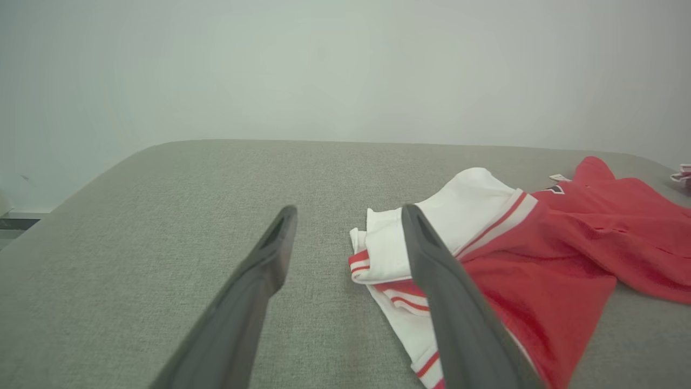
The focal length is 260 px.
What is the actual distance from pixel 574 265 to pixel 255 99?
607 mm

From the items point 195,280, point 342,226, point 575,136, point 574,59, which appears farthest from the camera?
point 575,136

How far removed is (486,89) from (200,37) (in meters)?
0.629

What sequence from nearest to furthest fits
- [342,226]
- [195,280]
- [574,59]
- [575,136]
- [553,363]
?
[553,363] → [195,280] → [342,226] → [574,59] → [575,136]

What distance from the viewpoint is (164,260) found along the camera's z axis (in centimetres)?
22.1

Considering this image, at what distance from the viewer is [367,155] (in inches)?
15.73

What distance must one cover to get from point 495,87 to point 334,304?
2.093ft

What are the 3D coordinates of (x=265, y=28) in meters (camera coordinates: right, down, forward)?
(-0.159, -0.352, 0.509)

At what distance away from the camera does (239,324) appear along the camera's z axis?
6.3cm

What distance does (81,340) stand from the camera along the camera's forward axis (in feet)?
0.553

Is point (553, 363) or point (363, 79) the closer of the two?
point (553, 363)

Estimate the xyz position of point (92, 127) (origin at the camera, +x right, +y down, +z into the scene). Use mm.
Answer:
(-592, -181, 582)

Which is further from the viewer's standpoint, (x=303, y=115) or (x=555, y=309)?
(x=303, y=115)

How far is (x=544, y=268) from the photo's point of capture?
0.628ft

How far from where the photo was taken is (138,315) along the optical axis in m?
0.183

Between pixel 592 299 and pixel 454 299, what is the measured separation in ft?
0.658

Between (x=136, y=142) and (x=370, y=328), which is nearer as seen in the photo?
(x=370, y=328)

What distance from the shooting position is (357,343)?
176mm

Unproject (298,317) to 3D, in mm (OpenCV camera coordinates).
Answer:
(-33, 81, 187)

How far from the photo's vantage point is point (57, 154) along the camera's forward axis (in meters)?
0.609

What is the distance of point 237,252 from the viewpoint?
0.751 feet

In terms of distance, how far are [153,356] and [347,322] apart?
130 millimetres

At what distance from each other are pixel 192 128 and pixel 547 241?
684mm
